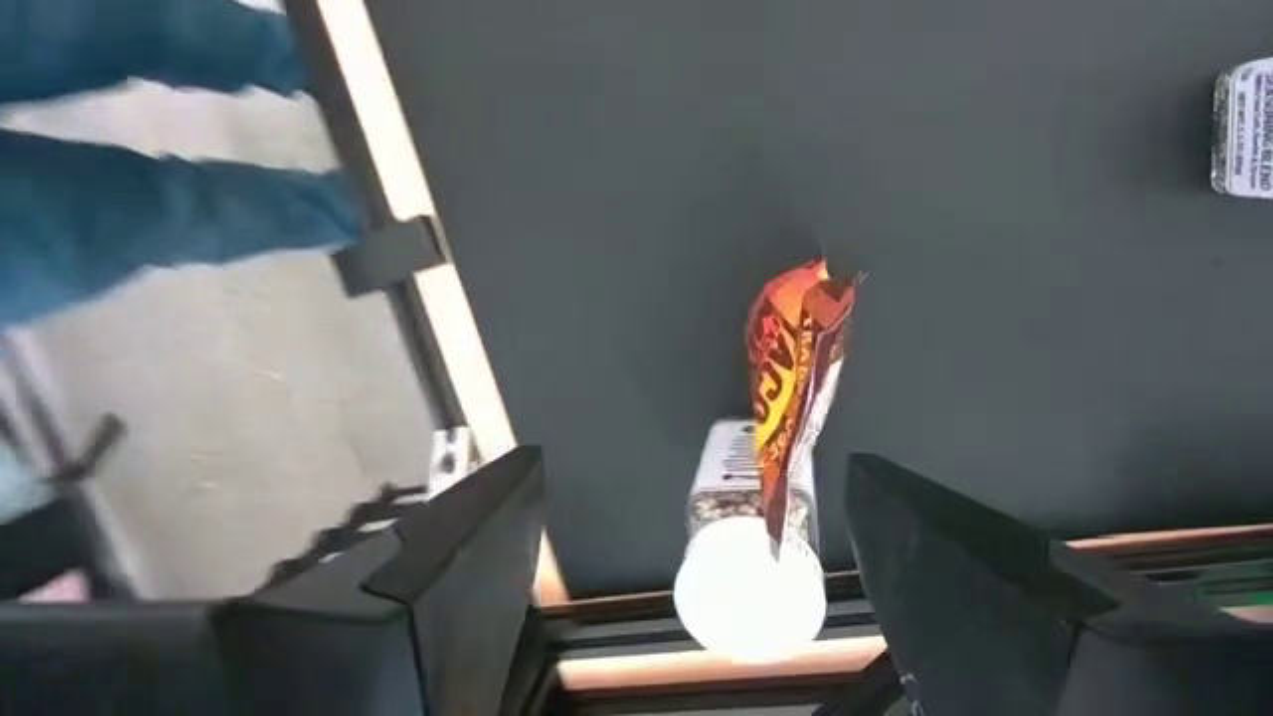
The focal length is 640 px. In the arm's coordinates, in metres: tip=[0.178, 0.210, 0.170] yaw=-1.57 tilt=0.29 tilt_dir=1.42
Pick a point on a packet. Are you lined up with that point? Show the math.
Packet: at (796, 388)
Going straight down, the gripper lands at: (769, 311)
Error right in the picture ≈ 0.012 m
Error up in the picture ≈ -0.014 m
Picture right, in the arm's axes = (cos(yaw), sin(yaw)) = (cos(-1.57), sin(-1.57)) = (0.001, -1.000)
Picture up, in the arm's axes = (-sin(yaw), cos(yaw)) = (1.000, 0.001)
Move = error right × picture right + error up × picture up = 0.012 × (0.001, -1.000) + (-0.014) × (1.000, 0.001) = (-0.014, -0.012) m
New position = tip + move = (0.178, 0.210) + (-0.014, -0.012) = (0.164, 0.198) m
Length of the move = √((-0.014)² + (-0.012)²) = 0.018 m
Lined up (within 0.02 m)? 0.018 < 0.02, so yes
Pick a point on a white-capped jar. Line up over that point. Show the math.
White-capped jar: at (754, 579)
Going straight down, the gripper lands at: (769, 311)
Error right in the picture ≈ 0.006 m (measured parallel to the ground, though from here the point appears left of the landing spot)
Error up in the picture ≈ -0.069 m
Picture right, in the arm's axes = (cos(yaw), sin(yaw)) = (cos(-1.57), sin(-1.57)) = (0.001, -1.000)
Picture up, in the arm's axes = (-sin(yaw), cos(yaw)) = (1.000, 0.001)
Move = error right × picture right + error up × picture up = 0.006 × (0.001, -1.000) + (-0.069) × (1.000, 0.001) = (-0.069, -0.006) m
New position = tip + move = (0.178, 0.210) + (-0.069, -0.006) = (0.109, 0.204) m
Length of the move = √((-0.069)² + (-0.006)²) = 0.069 m
Lined up before the move (within 0.02 m)? 0.069 ≥ 0.02, so no
